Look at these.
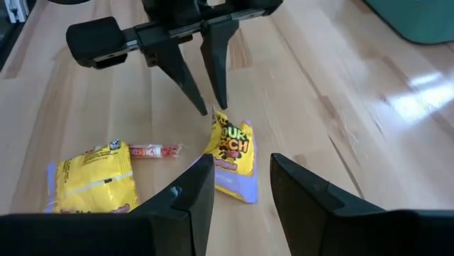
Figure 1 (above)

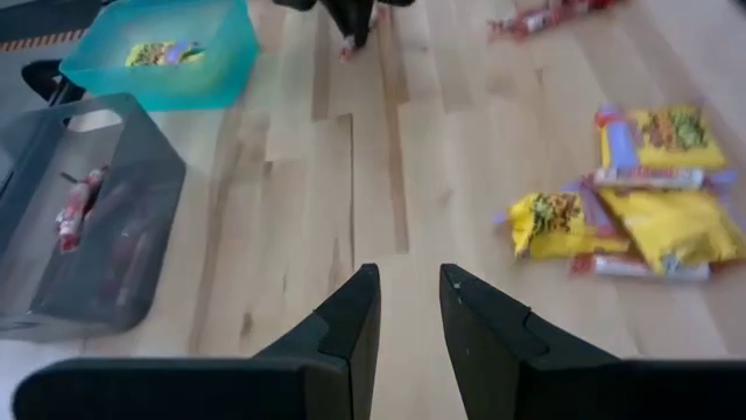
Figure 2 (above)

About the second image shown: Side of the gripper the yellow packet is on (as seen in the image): right
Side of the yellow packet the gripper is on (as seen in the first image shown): right
